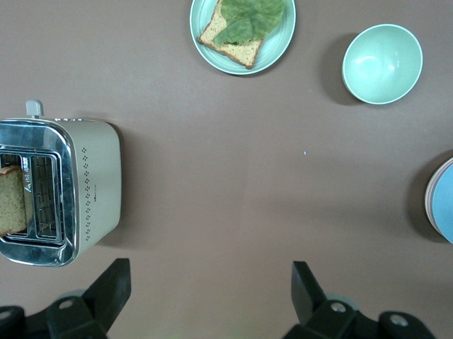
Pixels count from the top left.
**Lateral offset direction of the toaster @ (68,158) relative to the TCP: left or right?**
left

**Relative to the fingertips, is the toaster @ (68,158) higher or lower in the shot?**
higher

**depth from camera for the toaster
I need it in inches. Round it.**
17

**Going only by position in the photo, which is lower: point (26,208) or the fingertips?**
the fingertips

